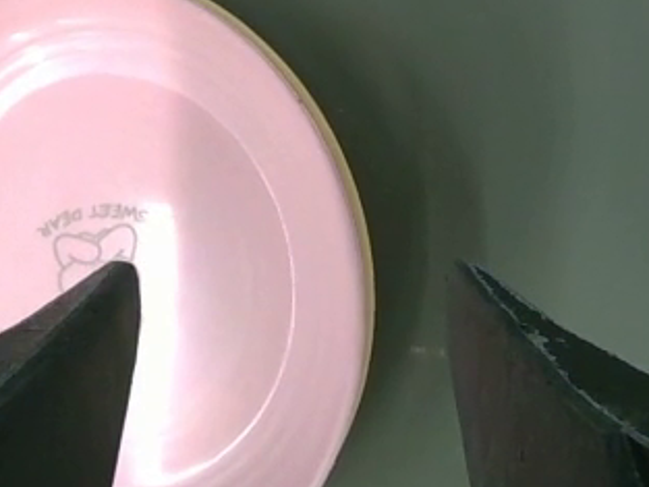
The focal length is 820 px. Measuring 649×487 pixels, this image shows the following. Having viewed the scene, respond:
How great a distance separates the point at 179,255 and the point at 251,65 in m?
0.071

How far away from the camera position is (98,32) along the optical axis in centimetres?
24.7

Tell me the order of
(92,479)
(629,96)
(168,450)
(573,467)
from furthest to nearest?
(168,450)
(629,96)
(92,479)
(573,467)

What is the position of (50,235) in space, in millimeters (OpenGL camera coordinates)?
(-93, 3, -275)

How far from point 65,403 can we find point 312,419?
14.3 centimetres

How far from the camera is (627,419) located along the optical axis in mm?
82

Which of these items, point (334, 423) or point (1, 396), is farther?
point (334, 423)

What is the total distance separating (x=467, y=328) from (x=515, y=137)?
117 millimetres

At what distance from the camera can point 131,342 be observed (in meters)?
0.143

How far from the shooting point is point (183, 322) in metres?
0.264

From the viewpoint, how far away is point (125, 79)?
0.255 metres

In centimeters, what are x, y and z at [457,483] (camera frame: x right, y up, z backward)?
(4.1, -7.4, -25.9)

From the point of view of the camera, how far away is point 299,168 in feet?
0.749

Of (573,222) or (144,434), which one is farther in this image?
(144,434)

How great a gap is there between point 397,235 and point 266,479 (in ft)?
0.273

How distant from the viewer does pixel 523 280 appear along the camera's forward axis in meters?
0.242

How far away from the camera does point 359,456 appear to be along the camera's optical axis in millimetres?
268

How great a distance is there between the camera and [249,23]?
0.842ft

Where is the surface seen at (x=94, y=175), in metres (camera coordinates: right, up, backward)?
(-0.076, 0.023, -0.267)

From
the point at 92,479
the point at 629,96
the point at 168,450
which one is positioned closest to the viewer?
the point at 92,479

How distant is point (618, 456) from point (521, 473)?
3.2 centimetres

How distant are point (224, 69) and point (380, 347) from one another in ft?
0.324

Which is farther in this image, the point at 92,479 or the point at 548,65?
the point at 548,65
